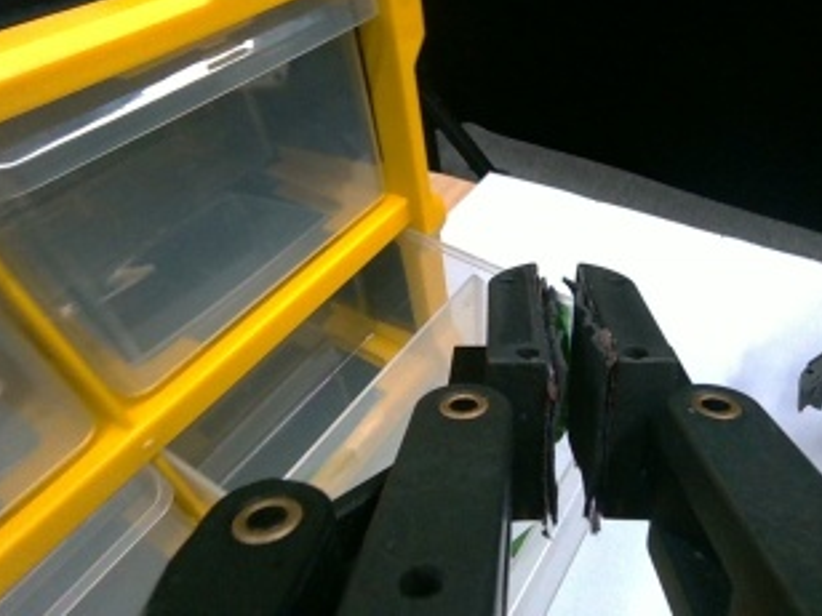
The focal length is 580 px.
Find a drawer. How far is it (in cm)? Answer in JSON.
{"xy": [158, 193], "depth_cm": 14.7}
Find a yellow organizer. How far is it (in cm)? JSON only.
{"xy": [182, 166], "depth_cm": 15.0}
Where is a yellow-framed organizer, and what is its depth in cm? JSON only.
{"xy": [33, 62], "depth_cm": 10.6}
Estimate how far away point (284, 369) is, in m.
0.285
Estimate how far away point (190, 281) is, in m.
0.162
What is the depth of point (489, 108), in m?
1.678
